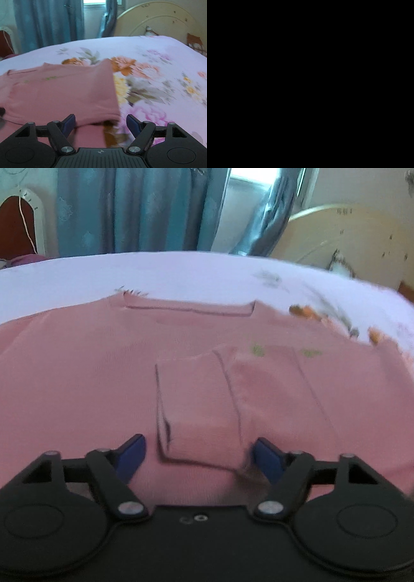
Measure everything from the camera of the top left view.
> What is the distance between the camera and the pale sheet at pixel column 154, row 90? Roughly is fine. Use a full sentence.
From where the picture was taken, the pale sheet at pixel column 154, row 90 is about 0.25 metres away.
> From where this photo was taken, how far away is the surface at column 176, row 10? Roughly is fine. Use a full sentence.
The surface at column 176, row 10 appears at a camera distance of 1.13 metres.
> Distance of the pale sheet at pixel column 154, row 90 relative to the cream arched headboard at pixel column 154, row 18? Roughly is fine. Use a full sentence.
Going straight from the cream arched headboard at pixel column 154, row 18 to the pale sheet at pixel column 154, row 90 covers 1.40 metres.
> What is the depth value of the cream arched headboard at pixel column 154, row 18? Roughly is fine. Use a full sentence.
In this image, the depth of the cream arched headboard at pixel column 154, row 18 is roughly 1.20 metres.
